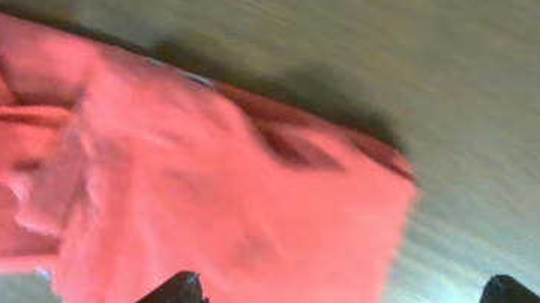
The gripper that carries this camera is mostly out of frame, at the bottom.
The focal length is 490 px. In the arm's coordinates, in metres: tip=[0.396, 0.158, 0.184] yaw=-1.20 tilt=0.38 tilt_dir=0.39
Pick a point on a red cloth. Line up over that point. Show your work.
Red cloth: pixel (90, 167)
Going straight down, the gripper lands at: (344, 171)
Gap right in the picture ~ -0.136 m
Gap up in the picture ~ 0.001 m
Picture right, in the arm's axes = (cos(yaw), sin(yaw)) = (cos(-1.20), sin(-1.20)) = (0.362, -0.932)
Picture up, in the arm's axes = (-sin(yaw), cos(yaw)) = (0.932, 0.362)
Move = gap right * picture right + gap up * picture up = -0.136 * (0.362, -0.932) + 0.001 * (0.932, 0.362) = (-0.048, 0.127) m
Goal = tip + move = (0.396, 0.158) + (-0.048, 0.127) = (0.348, 0.285) m
Length of the move = sqrt((-0.048)**2 + 0.127**2) = 0.136 m
Already lined up (within 0.02 m)? 0.136 >= 0.02, so no
